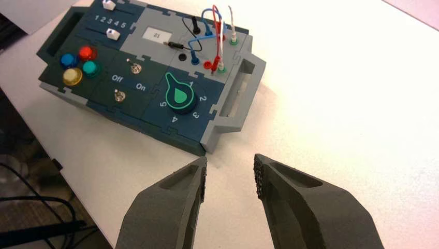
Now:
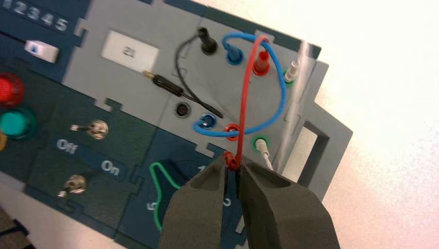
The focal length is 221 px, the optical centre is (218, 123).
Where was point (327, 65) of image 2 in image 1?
[252, 36]
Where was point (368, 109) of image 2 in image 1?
[289, 76]
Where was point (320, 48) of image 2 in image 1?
[248, 30]
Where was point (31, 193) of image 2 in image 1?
[91, 105]
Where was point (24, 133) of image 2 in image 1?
[94, 73]
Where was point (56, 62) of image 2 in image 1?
[117, 40]
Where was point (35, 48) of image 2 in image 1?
[110, 31]
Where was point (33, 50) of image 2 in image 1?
[110, 32]
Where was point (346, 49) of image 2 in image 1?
[273, 47]
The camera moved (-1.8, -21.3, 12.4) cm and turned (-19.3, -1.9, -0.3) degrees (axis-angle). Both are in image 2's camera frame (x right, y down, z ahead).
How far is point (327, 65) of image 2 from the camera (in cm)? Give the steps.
Same point in image 1: (252, 36)
Lens distortion: small
Corrected for the turn = (252, 36) rotated by (19.3, 1.9, 0.3) degrees = (269, -68)
Disparity in y = -68 - 65 = -133 px
Pixels from centre = -68 - 123 = -191 px
Depth = (focal length * move down - pixels from centre * move ahead) / disparity = (221 * (-21.3) - (-191) * 12.4) / (-133) = (-4707.3 - (-2368.4)) / (-133) = -2338.9 / (-133) = 17.6 cm
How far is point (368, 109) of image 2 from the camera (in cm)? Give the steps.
Same point in image 1: (289, 76)
Lens distortion: small
Corrected for the turn = (289, 76) rotated by (19.3, 1.9, 0.3) degrees = (309, -12)
Disparity in y = -12 - 109 = -121 px
Pixels from centre = -12 - 123 = -135 px
Depth = (focal length * move down - pixels from centre * move ahead) / disparity = (221 * (-21.3) - (-135) * 12.4) / (-121) = (-4707.3 - (-1674)) / (-121) = -3033.3 / (-121) = 25.1 cm
